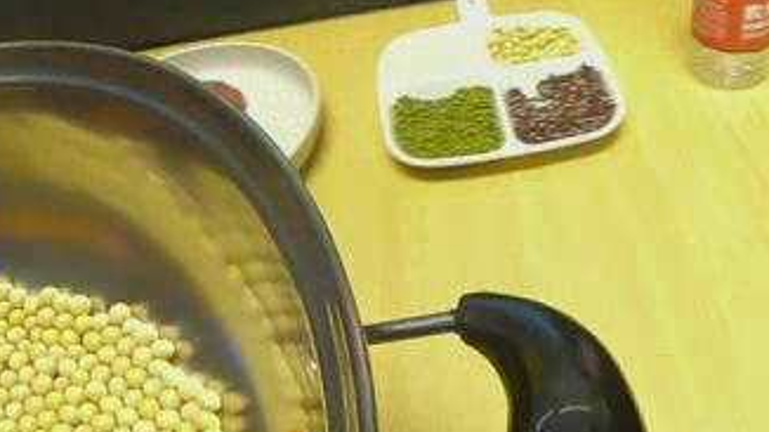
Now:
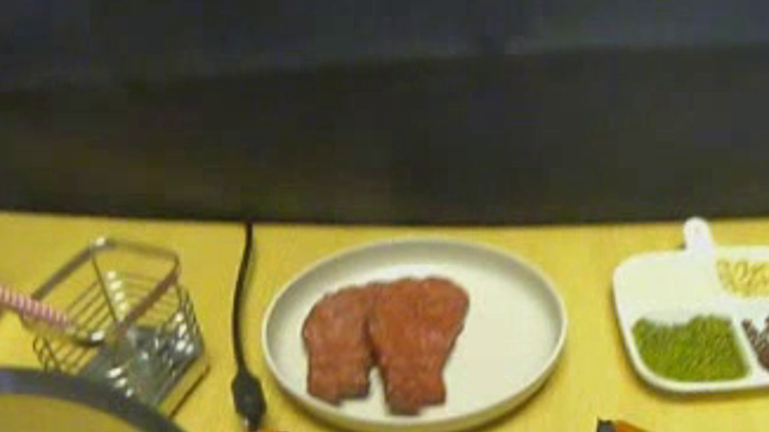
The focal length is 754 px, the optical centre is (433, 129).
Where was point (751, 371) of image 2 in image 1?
[506, 141]
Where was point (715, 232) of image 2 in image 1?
[492, 2]
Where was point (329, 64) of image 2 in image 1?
out of view
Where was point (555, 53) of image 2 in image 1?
out of view
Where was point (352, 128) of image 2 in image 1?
out of view
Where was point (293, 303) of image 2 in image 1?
hidden
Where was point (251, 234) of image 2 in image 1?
hidden
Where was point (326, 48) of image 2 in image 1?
out of view
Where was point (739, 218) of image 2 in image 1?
out of view
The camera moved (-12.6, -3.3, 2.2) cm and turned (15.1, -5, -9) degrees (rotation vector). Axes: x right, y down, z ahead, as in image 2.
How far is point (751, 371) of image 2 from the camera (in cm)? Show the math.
Same point in image 1: (506, 141)
Lens distortion: too large to triangulate
Estimated depth ≈ 43.0 cm
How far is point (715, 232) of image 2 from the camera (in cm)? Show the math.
Same point in image 1: (492, 2)
Lens distortion: too large to triangulate
Estimated depth ≈ 60.9 cm
